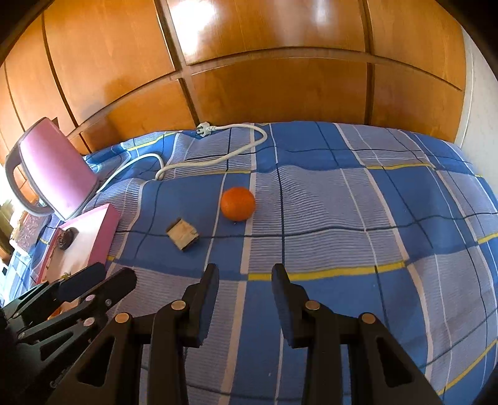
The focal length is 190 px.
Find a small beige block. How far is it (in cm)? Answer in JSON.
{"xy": [183, 234], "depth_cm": 19.4}
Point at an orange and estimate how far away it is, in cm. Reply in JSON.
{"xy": [238, 203], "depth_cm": 20.4}
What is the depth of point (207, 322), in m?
0.077
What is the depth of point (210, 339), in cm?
13.8
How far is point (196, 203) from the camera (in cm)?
24.6
